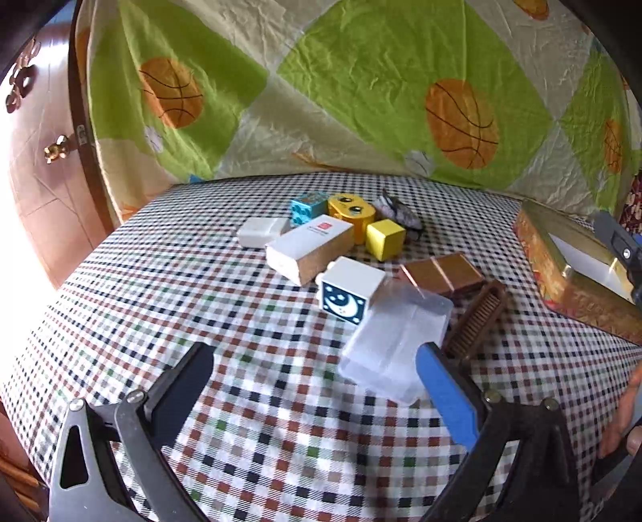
As for the spot at pixel (151, 178) and the yellow cube at (385, 239), the farther away is the spot at pixel (151, 178).
The Euclidean distance from the yellow cube at (385, 239) to the lidded box at (395, 341) measures 108 mm.
From the camera's viewpoint, the farther of the checked tablecloth at (169, 289) and the lidded box at (395, 341) is the checked tablecloth.
The brown comb at (476, 317) and the flat brown case at (441, 275) are 47 mm apart.
The spot at pixel (383, 379) lies at a distance from the teal block at (307, 207) of about 195 mm.
From the viewpoint of this photo, the teal block at (307, 207) is 261 mm away.
